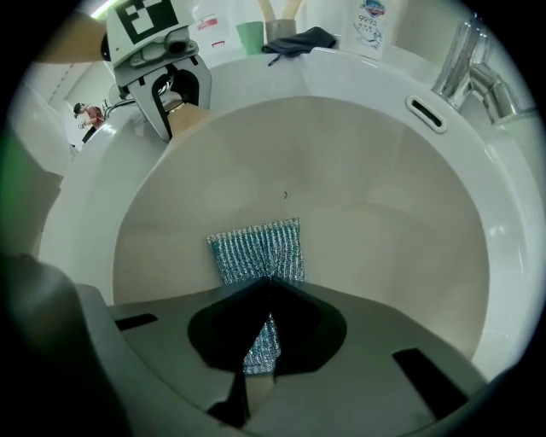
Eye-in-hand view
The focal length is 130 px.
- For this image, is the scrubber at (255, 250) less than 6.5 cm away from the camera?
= no
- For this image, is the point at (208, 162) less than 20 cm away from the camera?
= yes
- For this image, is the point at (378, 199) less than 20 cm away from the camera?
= yes
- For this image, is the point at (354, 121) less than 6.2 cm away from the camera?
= no
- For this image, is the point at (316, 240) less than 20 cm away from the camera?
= yes
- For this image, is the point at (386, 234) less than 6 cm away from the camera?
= no
